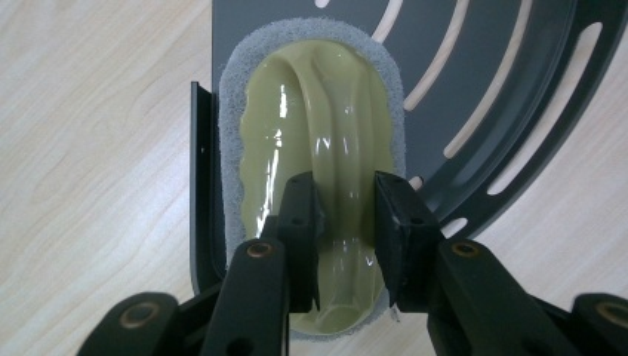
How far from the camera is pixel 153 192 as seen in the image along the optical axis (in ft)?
0.64

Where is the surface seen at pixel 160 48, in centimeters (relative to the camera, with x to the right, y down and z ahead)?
(-8.9, -7.5, 18.5)

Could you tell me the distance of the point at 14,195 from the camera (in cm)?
18.8

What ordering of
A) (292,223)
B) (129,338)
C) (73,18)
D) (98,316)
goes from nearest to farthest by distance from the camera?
(129,338) → (292,223) → (73,18) → (98,316)

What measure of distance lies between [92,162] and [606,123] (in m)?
0.33

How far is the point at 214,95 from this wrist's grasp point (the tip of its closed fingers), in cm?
11.3

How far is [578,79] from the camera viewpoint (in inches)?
7.70

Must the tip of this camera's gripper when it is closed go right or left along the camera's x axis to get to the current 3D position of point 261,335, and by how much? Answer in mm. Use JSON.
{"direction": "left", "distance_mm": 18}

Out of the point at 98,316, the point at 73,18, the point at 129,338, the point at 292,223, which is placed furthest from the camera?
the point at 98,316

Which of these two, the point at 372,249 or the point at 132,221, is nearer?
the point at 372,249

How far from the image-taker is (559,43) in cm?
20.1

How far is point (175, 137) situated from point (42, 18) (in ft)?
0.31

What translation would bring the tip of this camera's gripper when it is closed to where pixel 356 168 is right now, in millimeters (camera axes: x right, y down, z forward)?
(3, -10, -15)

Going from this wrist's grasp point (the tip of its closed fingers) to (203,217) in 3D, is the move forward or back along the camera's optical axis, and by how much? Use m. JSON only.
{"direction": "forward", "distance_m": 0.060}

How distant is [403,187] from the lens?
93 mm

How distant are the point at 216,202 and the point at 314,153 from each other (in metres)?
0.11

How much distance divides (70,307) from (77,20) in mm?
171

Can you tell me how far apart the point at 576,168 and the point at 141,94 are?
0.28m

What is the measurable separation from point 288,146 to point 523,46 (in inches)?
7.29

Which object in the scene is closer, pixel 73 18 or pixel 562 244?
pixel 73 18

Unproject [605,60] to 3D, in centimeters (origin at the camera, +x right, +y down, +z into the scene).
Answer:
(15.2, -6.2, 16.7)

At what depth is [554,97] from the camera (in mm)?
193

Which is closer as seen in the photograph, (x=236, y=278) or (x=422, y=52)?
(x=236, y=278)

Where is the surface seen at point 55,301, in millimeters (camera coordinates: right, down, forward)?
(-160, 76, 197)

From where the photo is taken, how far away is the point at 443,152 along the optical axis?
204mm

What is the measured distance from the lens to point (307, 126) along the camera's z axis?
0.333 feet

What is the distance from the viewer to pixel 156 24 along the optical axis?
0.18m
